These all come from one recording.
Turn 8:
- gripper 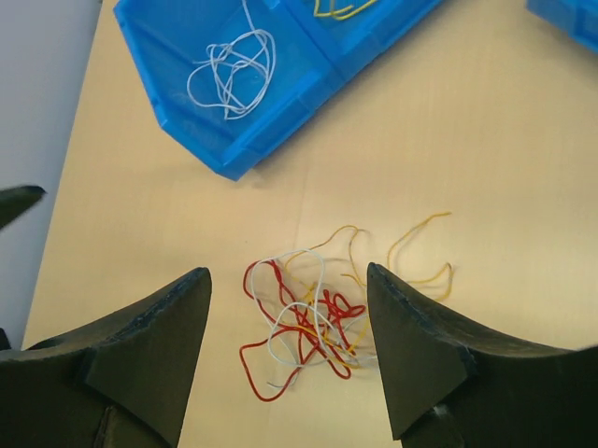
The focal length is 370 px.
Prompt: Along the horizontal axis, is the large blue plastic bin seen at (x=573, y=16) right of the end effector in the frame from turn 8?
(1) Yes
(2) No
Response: 1

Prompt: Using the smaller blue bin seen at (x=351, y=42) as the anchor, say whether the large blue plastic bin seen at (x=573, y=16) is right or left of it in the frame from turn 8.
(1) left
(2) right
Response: 2

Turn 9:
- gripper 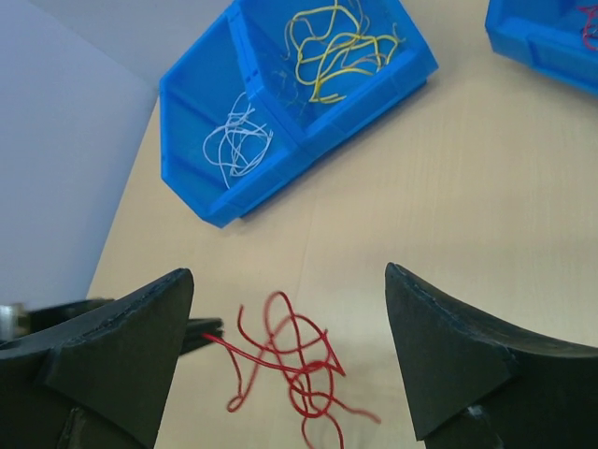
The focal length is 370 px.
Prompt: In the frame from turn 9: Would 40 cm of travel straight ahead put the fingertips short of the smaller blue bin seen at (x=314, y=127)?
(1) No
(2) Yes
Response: 1

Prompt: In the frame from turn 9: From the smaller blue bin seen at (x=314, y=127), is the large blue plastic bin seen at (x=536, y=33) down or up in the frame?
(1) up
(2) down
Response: 1

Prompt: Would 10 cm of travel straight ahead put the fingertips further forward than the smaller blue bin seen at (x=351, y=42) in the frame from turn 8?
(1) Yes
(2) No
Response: 2

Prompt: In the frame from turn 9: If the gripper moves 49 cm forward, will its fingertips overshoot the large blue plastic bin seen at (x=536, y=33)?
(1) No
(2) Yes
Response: 2

